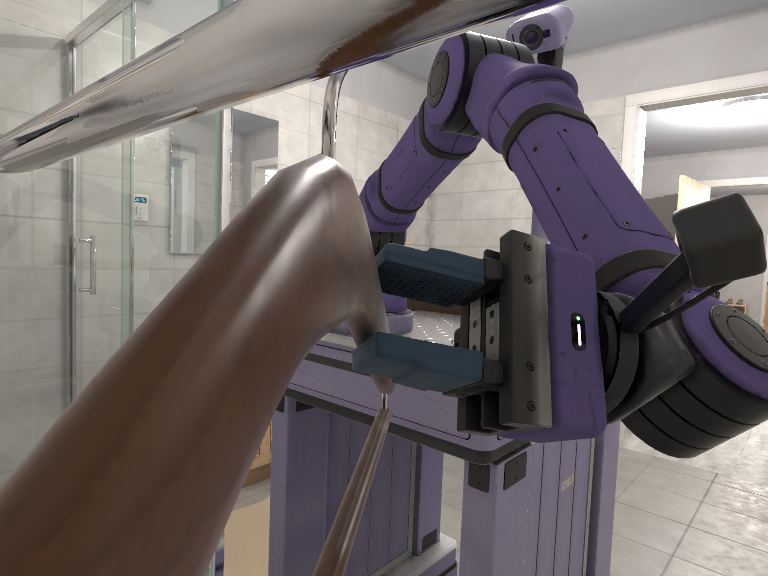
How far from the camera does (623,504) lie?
2.288m

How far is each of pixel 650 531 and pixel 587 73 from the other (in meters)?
2.540

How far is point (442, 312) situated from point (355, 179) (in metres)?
2.083

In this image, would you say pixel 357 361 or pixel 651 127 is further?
pixel 651 127

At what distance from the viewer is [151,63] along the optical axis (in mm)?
137

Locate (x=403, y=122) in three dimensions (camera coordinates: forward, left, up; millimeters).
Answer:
(3544, -140, 1188)

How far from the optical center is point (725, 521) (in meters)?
2.169

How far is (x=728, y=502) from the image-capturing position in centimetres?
234.8

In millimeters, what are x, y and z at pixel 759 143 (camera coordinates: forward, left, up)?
(5094, -3874, 1491)

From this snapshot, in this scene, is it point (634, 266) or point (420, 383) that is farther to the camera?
point (634, 266)

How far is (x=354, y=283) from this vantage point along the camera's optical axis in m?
0.161

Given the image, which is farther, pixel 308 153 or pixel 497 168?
pixel 497 168

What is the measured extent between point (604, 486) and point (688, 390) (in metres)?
1.039

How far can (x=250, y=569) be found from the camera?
1704 mm

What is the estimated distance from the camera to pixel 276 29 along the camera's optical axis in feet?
0.330

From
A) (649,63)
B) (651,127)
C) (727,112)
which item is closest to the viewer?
(649,63)

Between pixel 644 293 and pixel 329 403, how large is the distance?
783 millimetres

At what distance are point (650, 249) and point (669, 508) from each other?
8.188 feet

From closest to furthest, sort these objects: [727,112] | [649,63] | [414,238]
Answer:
[649,63], [414,238], [727,112]

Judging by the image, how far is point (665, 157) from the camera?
581.1 centimetres

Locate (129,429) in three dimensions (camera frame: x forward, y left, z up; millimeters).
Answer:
(50, 26, -14)

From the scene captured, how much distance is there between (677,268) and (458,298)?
0.099 meters

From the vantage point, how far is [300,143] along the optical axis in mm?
2877
